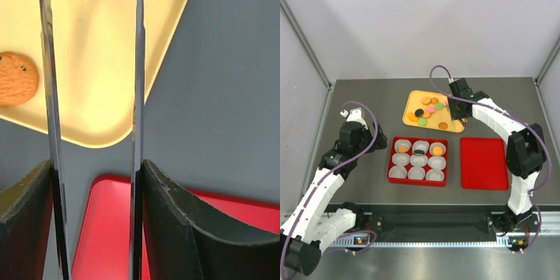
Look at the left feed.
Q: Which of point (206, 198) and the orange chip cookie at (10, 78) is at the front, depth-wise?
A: the orange chip cookie at (10, 78)
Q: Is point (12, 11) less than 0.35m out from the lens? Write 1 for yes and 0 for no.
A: 1
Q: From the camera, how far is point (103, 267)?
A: 29.1cm
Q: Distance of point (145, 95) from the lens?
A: 24.1cm
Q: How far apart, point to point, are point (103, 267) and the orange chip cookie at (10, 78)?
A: 18.8cm
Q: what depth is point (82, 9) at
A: 22.1cm
